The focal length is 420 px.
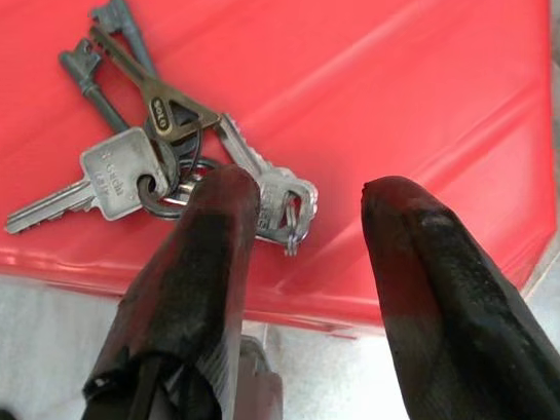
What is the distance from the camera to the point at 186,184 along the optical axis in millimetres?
131

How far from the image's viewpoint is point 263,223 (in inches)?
4.97

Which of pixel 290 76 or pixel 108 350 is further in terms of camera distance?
pixel 290 76

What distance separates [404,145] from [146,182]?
3.27 inches

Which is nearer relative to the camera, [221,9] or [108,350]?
[108,350]

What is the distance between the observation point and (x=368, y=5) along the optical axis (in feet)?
0.479

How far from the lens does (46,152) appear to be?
0.136 meters

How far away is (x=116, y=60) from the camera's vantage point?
0.140 m

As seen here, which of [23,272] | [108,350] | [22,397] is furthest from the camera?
[22,397]

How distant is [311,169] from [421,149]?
1.45 inches

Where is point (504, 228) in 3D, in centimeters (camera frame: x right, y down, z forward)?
(7.0, 0.6, 12.9)

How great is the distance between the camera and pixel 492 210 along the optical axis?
0.130 meters

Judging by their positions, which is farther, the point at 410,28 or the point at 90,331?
the point at 90,331

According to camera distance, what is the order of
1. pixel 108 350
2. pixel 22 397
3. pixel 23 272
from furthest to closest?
pixel 22 397 → pixel 23 272 → pixel 108 350

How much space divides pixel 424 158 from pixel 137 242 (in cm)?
9.7

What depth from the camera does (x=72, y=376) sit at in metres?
0.535

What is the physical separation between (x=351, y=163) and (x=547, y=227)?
2.55 inches

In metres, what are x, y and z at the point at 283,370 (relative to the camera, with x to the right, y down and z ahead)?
(0.004, 0.205, 0.540)

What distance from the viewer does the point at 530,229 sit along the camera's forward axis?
0.424 feet

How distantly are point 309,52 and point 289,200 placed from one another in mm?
54

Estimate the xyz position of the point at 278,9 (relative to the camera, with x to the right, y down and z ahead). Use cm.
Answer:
(0.0, -7.2, 14.6)

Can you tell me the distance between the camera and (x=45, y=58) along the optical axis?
142 millimetres

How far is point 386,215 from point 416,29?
0.308ft
